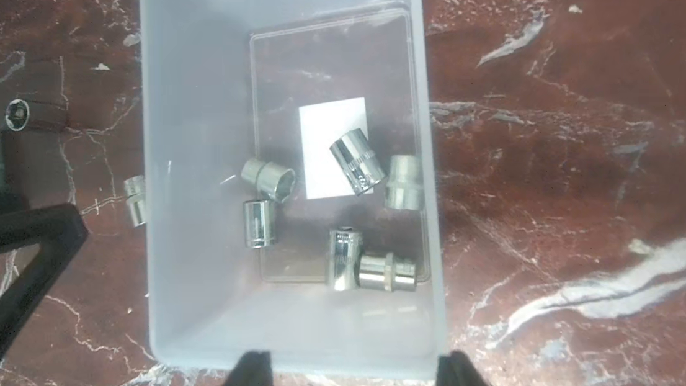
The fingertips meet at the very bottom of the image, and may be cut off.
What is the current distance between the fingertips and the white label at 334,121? 13.4 centimetres
